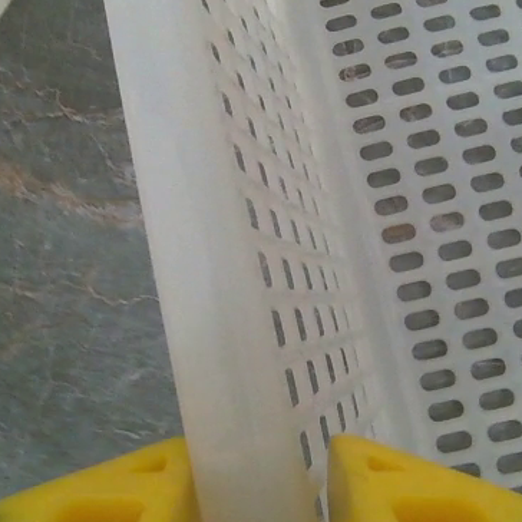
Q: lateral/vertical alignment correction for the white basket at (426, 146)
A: To point right at the white basket at (426, 146), I need to shift 0.051 metres to the right and 0.023 metres up.
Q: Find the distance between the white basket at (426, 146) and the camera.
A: Looking through the camera, the white basket at (426, 146) is about 0.183 metres away.
